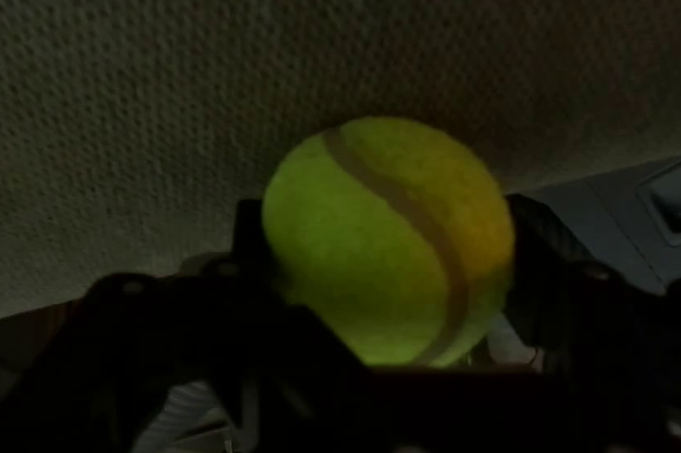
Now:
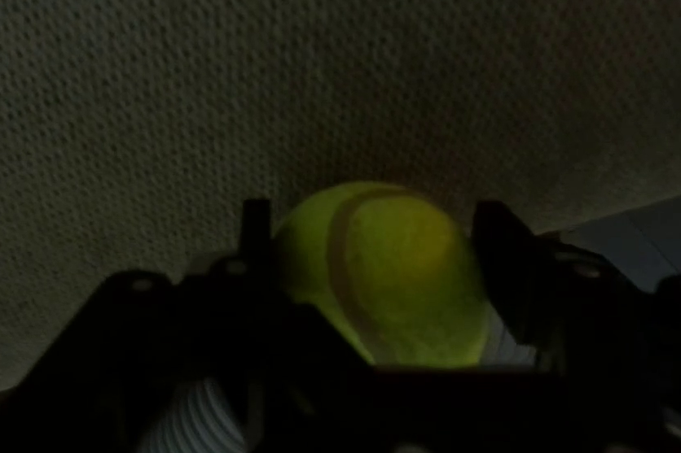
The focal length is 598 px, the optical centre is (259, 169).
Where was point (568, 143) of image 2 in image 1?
[542, 107]
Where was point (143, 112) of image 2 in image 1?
[48, 47]
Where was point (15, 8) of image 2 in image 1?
out of view
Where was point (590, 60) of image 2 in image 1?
[581, 15]
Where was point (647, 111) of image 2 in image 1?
[633, 76]
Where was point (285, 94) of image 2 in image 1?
[223, 35]
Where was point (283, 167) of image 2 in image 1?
[220, 120]
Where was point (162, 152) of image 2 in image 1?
[74, 97]
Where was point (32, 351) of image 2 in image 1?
out of view
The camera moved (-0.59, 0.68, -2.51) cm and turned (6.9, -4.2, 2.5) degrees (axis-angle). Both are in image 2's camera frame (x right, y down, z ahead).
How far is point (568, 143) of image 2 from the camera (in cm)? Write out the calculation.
In image 1: (542, 107)
Lens distortion: small
Corrected for the turn = (542, 107) rotated by (-6.9, 4.2, -2.5) degrees = (594, 165)
Disparity in x = 594 - 568 = 26 px
Pixels from centre = 594 - 259 = 335 px
Depth = (focal length * move right - pixels from centre * move ahead) / disparity = (598 * (-0.59) - 335 * (-2.51)) / 26 = (-352.82 - (-840.85)) / 26 = 488.03 / 26 = 18.8 cm
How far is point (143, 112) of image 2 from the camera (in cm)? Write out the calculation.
In image 1: (48, 47)
Lens distortion: small
Corrected for the turn = (48, 47) rotated by (-6.9, 4.2, -2.5) degrees = (96, 130)
Disparity in x = 96 - 143 = -47 px
Pixels from centre = 96 - 259 = -163 px
Depth = (focal length * move right - pixels from centre * move ahead) / disparity = (598 * (-0.59) - (-163) * (-2.51)) / (-47) = (-352.82 - 409.13) / (-47) = -761.95 / (-47) = 16.2 cm
